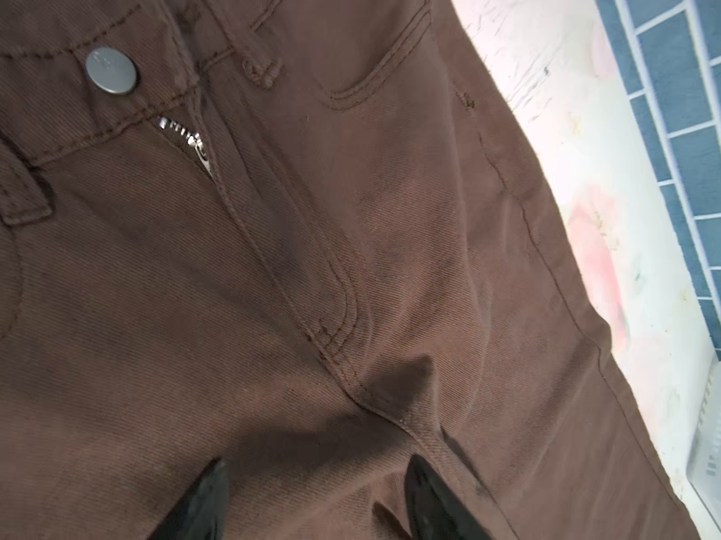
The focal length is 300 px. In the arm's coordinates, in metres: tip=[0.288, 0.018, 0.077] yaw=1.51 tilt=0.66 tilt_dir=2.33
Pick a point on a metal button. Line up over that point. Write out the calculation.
Metal button: pixel (111, 70)
Going straight down, the gripper lands at: (257, 406)
Offset right in the image ≈ -0.057 m
Offset up in the image ≈ 0.133 m
Image right, in the arm's axes = (cos(yaw), sin(yaw)) = (cos(1.51), sin(1.51)) = (0.061, 0.998)
Image up, in the arm's axes = (-sin(yaw), cos(yaw)) = (-0.998, 0.061)
Move = offset right * image right + offset up * image up = -0.057 * (0.061, 0.998) + 0.133 * (-0.998, 0.061) = (-0.136, -0.049) m
New position = tip + move = (0.288, 0.018) + (-0.136, -0.049) = (0.152, -0.031) m
Distance to move = sqrt((-0.136)^2 + (-0.049)^2) = 0.145 m
Lined up already (within 0.02 m)? 0.145 >= 0.02, so no
